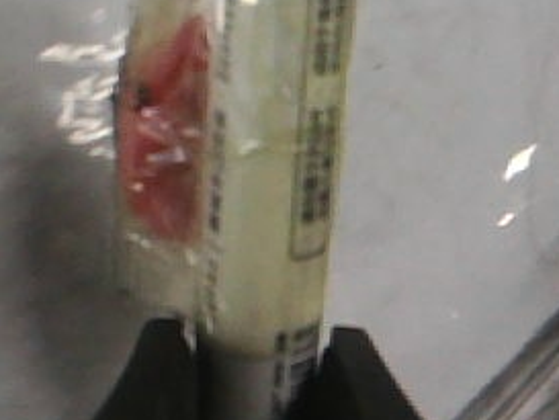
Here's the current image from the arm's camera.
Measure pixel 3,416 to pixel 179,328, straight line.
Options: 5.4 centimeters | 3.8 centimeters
3.8 centimeters

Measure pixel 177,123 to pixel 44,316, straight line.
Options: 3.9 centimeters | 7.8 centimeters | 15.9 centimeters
3.9 centimeters

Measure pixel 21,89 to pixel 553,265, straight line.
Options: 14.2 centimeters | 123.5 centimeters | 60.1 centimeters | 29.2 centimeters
14.2 centimeters

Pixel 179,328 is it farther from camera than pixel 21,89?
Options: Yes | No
No

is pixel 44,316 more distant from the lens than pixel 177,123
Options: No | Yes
Yes

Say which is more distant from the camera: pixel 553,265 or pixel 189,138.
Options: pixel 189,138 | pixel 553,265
pixel 553,265

